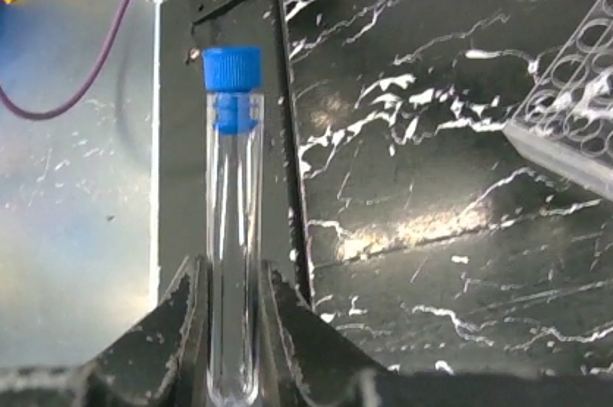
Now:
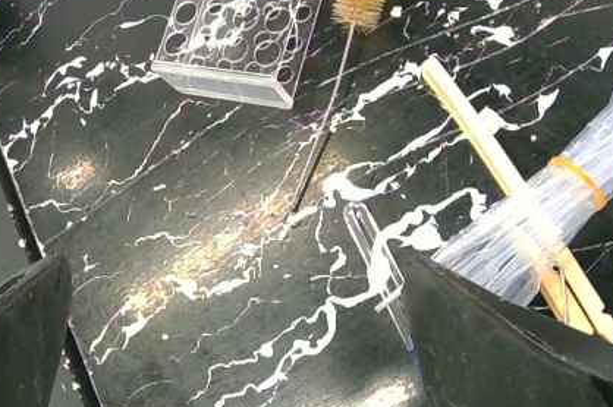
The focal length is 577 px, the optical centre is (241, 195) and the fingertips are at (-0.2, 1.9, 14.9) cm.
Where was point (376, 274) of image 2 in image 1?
out of view
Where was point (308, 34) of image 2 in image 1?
out of view
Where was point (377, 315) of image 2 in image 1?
out of view
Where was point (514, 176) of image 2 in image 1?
out of view
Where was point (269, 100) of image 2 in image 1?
out of view
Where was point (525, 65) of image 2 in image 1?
out of view
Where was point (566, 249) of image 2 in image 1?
out of view
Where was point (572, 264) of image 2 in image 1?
out of view
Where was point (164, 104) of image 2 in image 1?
[495, 165]
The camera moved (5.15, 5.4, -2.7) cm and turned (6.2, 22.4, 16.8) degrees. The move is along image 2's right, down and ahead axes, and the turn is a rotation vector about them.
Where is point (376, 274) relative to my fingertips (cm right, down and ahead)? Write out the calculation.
Match in image 1: out of view, so can't triangulate
Depth by eye ≈ 28.2 cm
Right of the camera = (x - centre x) × depth / focal length = (376 - 241) × 28.2 / 577 = 6.6 cm
Down from the camera = (y - centre y) × depth / focal length = (274 - 195) × 28.2 / 577 = 3.9 cm
From the fingertips = (right, down, depth) - fingertips = (6.6, 3.9, 28.2) - (-0.2, 1.9, 14.9) = (6.8, 2.0, 13.3) cm
Between the fingers? no
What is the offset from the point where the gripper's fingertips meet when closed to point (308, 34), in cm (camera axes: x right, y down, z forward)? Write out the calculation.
Match in image 1: out of view, so can't triangulate
Depth by eye ≈ 32.5 cm
Right of the camera = (x - centre x) × depth / focal length = (308 - 241) × 32.5 / 577 = 3.8 cm
Down from the camera = (y - centre y) × depth / focal length = (34 - 195) × 32.5 / 577 = -9.1 cm
From the fingertips = (right, down, depth) - fingertips = (3.8, -9.1, 32.5) - (-0.2, 1.9, 14.9) = (4.0, -11.0, 17.6) cm
Between the fingers? no
